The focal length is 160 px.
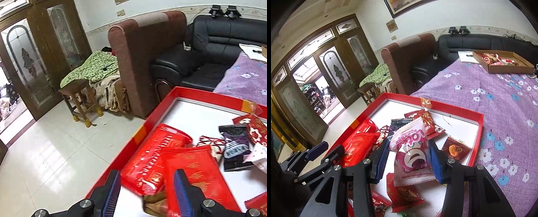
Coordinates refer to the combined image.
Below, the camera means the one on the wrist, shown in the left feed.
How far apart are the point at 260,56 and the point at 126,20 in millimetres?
993

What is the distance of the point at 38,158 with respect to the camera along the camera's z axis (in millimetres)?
1582

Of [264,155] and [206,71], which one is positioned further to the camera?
[206,71]

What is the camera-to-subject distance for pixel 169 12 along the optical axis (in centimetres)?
140.6

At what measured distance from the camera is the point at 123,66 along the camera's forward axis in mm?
1271

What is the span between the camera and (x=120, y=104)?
1551 mm

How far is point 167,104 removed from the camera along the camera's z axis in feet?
0.86

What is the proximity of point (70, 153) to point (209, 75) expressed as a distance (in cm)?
148.4

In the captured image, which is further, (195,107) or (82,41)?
(82,41)

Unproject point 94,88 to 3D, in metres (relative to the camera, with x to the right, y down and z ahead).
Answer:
(-0.433, -0.232, 1.720)

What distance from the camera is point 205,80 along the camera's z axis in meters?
1.09

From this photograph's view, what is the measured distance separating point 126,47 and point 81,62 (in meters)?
2.18

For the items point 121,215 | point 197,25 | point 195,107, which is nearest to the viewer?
point 121,215

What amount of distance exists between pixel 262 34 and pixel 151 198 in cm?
154.7

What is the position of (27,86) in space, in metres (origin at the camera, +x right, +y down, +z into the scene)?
(-1.840, -0.451, 2.262)

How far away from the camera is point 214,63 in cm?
129.7

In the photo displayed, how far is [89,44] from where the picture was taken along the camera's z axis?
303.7 centimetres
